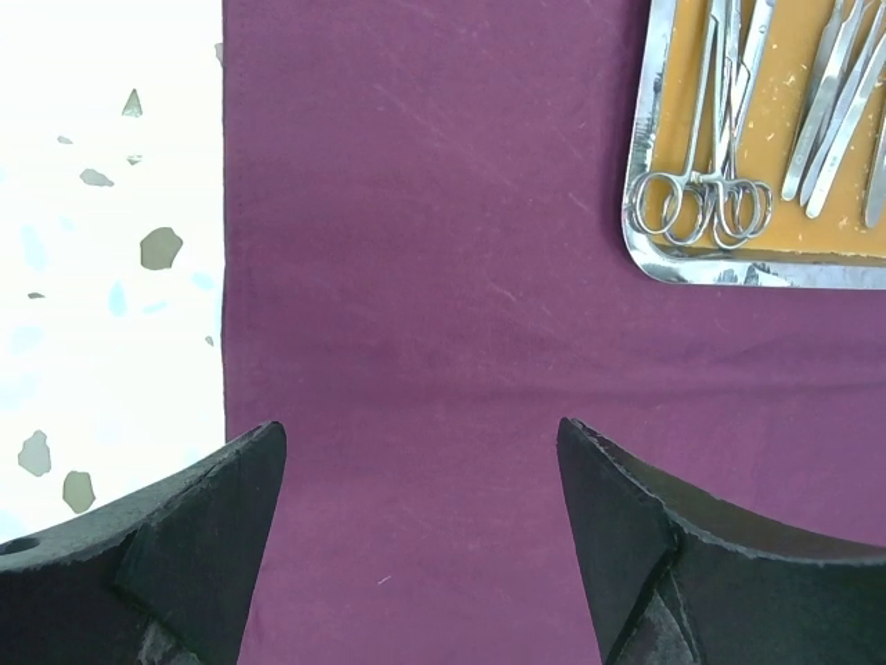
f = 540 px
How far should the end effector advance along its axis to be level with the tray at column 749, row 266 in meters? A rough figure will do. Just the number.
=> 0.13
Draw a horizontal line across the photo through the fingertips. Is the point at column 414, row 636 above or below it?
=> below
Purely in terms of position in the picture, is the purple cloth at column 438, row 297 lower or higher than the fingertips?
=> higher
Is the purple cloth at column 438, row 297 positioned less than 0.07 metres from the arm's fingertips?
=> no
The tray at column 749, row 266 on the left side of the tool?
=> no
